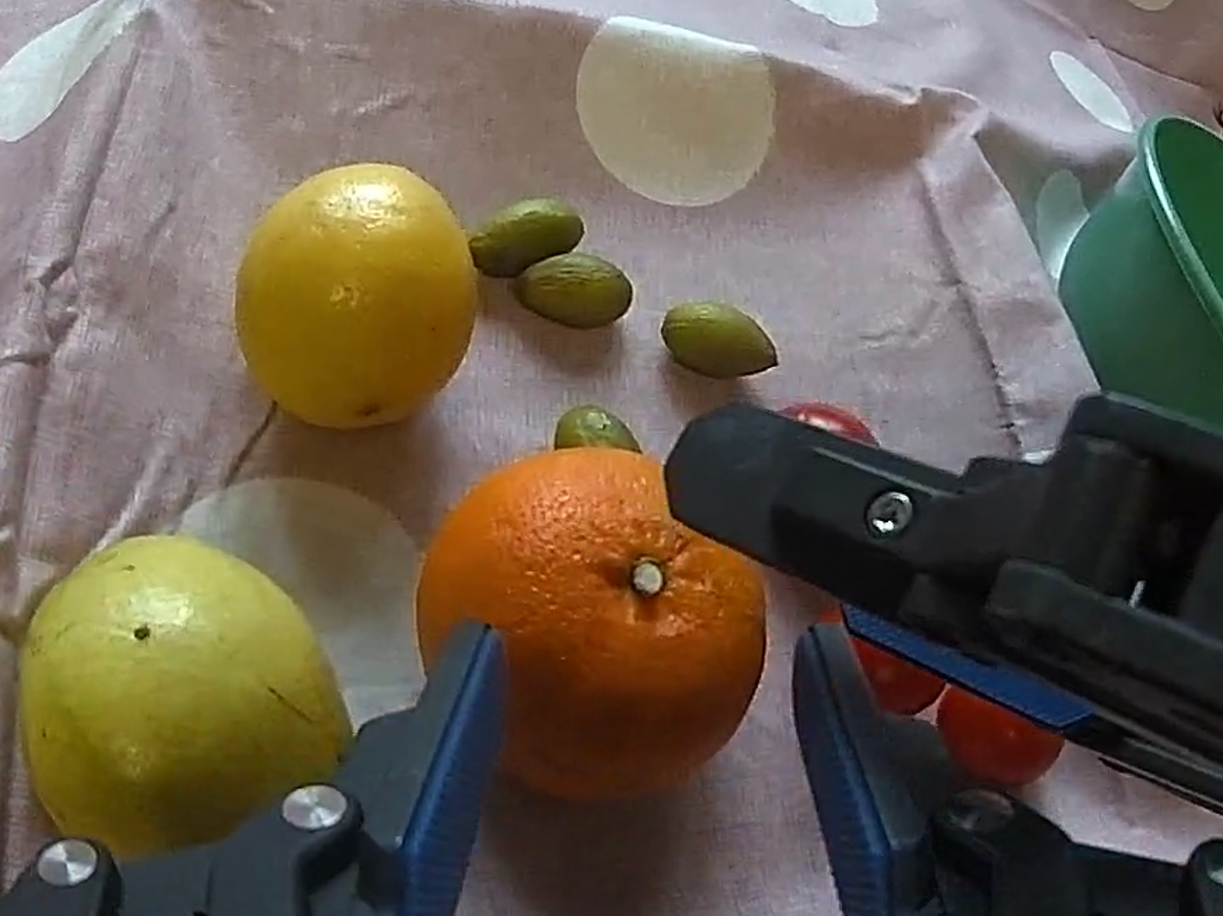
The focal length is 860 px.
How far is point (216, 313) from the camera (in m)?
0.17
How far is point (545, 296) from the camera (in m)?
0.21
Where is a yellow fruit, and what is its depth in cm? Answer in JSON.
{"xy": [353, 300], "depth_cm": 15.0}
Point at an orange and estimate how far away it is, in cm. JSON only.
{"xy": [626, 616], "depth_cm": 13.0}
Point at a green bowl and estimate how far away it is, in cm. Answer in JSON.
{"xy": [1202, 294], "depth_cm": 20.5}
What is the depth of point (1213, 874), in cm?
6.3
